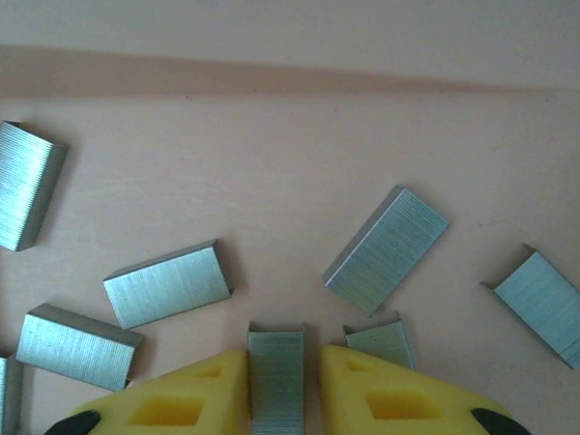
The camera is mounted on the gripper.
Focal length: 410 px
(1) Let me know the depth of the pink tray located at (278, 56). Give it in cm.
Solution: Estimated at 8.6 cm.
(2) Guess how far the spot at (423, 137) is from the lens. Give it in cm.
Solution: The camera is 8.8 cm from the spot at (423, 137).
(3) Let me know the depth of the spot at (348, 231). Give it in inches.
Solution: It's roughly 3.6 in from the lens.
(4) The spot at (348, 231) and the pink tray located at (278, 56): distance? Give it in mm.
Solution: 41 mm
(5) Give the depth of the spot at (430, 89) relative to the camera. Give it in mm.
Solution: 86 mm.
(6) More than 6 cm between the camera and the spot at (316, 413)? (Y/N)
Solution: Y
